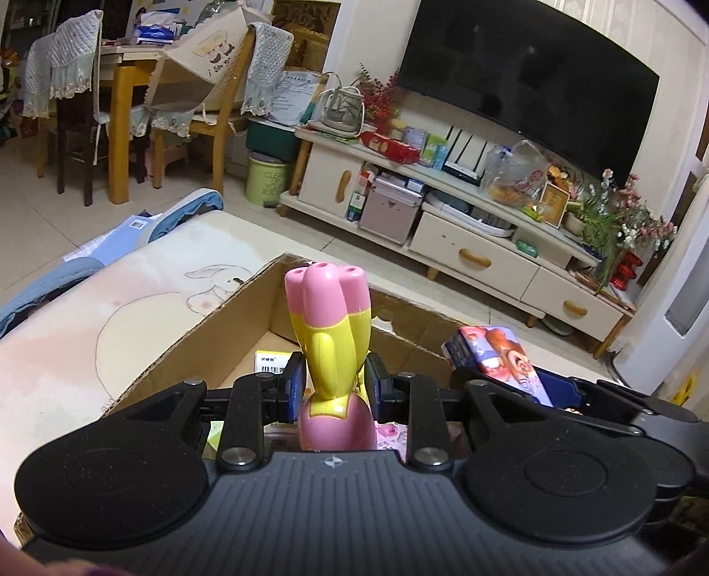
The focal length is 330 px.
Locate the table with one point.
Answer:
(111, 310)

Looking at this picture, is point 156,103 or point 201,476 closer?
point 201,476

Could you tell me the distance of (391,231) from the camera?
4.125ft

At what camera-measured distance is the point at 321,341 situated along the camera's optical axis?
125mm

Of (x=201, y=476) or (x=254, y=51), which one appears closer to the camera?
(x=201, y=476)

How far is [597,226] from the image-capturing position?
102.4cm

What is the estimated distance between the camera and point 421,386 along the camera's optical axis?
3.86 inches

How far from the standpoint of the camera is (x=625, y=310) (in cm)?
99.9

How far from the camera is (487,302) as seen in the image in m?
1.303

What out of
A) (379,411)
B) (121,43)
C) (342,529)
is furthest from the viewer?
(121,43)

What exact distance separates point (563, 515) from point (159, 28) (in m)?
1.496

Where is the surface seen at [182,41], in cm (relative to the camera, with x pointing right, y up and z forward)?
(-58.8, 91.7, 88.3)

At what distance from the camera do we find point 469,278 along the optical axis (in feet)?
4.105

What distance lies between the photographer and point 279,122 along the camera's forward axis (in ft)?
4.479

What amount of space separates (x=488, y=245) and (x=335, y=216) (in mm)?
623

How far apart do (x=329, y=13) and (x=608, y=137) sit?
4.575ft

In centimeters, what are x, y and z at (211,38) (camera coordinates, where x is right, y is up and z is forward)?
(-49.2, 95.5, 93.9)

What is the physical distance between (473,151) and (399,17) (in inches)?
27.98
